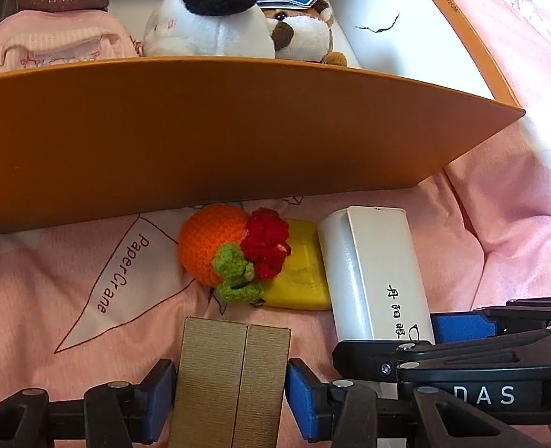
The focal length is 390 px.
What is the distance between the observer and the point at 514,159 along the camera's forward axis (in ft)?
0.856

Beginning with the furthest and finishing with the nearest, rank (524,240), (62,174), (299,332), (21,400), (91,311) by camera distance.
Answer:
(524,240), (299,332), (91,311), (62,174), (21,400)

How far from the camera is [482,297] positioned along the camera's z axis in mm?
253

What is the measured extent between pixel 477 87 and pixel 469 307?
14.6 cm

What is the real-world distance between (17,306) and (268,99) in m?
0.130

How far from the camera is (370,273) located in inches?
7.59

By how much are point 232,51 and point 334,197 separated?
0.113 m

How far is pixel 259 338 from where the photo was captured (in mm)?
138

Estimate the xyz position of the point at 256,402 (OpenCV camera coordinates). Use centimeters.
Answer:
(-0.6, 6.2, 12.8)

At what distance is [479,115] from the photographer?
183 millimetres

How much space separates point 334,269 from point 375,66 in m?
0.179

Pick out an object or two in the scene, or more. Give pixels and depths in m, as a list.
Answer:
- pink pouch (54, 45): 0.143 m
- orange open box (179, 133): 0.138 m
- small gold box (229, 391): 0.130 m
- bear plush (306, 33): 0.213 m
- white plush (216, 23): 0.162 m
- red flower (266, 245): 0.181 m

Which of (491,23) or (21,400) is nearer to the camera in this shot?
(21,400)

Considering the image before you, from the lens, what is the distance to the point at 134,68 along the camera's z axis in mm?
99

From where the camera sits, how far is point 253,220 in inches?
7.24

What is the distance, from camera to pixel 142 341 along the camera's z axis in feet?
0.555

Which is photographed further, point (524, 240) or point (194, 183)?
point (524, 240)

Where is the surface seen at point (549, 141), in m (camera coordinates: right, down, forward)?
(0.213, -0.071, 0.249)
